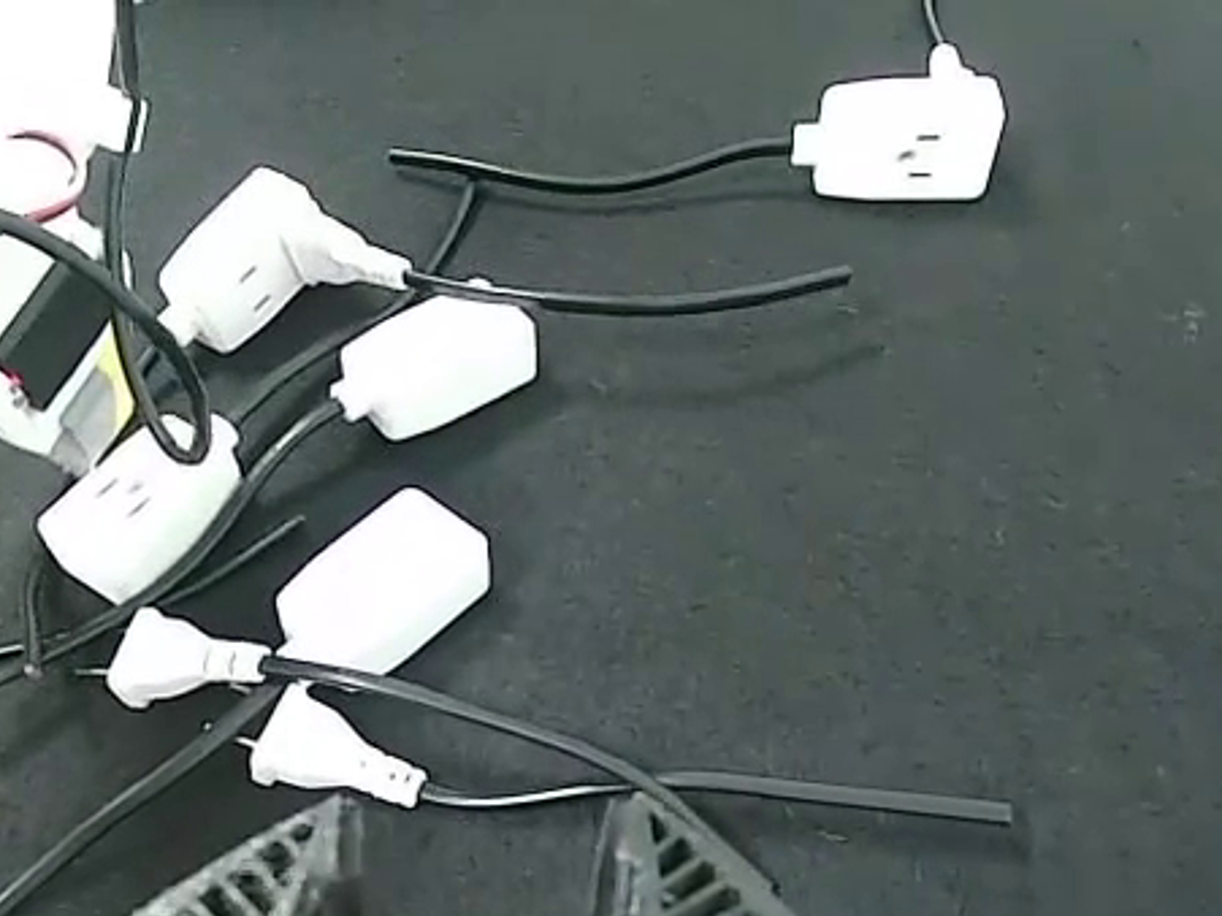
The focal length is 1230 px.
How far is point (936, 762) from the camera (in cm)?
27.0
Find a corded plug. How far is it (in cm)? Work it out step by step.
Location: (895, 136)
Opposite edges: (819, 121), (1003, 121)
Size in pixels = 1003 − 819 = 184 px
Real size ≈ 5.0 cm
Depth = focal length × real size ÷ size in pixels = 1230 × 5.0 ÷ 184 = 33.4 cm
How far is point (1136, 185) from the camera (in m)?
0.352
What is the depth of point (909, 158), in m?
0.356
